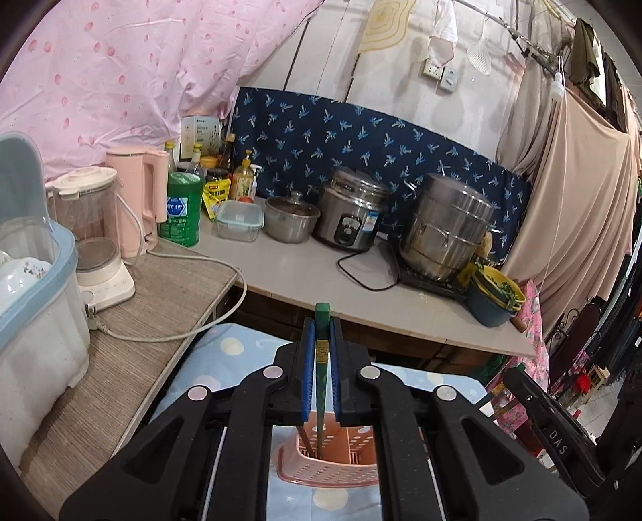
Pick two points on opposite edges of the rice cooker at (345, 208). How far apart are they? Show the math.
True span ≈ 22.7 cm
Edge pixels: (318, 202), (382, 217)
Span in the image = √((382 - 318)² + (217 - 202)²) = 66 px
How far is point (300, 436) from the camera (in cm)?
20.1
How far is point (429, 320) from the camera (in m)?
0.646
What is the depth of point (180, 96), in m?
0.580
